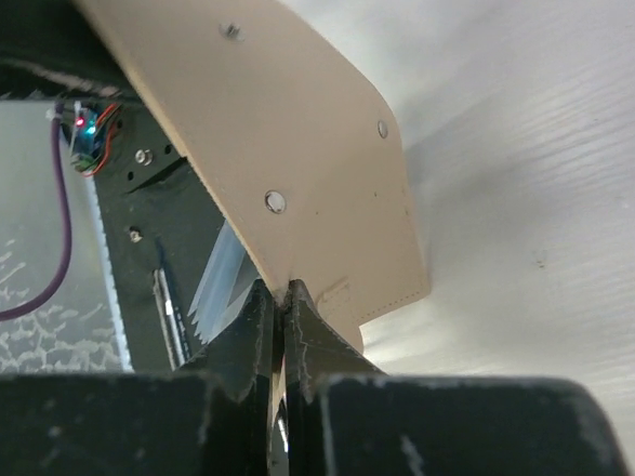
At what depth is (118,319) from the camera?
325mm

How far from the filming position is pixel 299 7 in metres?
0.25

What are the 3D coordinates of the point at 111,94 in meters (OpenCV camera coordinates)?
(-0.051, -0.036, 0.113)

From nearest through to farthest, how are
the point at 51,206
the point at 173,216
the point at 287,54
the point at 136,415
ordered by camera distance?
the point at 136,415
the point at 287,54
the point at 173,216
the point at 51,206

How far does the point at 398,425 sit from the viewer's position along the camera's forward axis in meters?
0.03

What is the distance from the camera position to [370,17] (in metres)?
0.23

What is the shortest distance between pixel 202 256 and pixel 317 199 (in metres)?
0.16

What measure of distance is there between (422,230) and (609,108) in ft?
0.27

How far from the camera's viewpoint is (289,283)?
13.0cm

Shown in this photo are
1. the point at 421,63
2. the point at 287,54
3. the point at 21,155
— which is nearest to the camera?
the point at 287,54

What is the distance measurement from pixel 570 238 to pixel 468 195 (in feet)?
0.14

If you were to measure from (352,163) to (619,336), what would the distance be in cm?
11.6

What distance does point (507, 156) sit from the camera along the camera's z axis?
0.20 metres

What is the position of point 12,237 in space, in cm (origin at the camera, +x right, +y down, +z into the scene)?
(-28.1, 0.0, 41.0)

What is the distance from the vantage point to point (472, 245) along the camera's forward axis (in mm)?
203

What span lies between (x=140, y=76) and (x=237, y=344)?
68 mm

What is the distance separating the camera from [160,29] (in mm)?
123

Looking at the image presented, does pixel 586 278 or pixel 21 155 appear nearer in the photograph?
pixel 586 278

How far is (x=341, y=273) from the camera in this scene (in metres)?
0.15

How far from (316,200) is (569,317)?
0.11 metres

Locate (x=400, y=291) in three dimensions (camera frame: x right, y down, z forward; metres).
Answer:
(0.034, 0.022, 0.196)

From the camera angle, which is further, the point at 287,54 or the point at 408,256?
the point at 408,256

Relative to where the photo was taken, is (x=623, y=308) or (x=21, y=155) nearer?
(x=623, y=308)
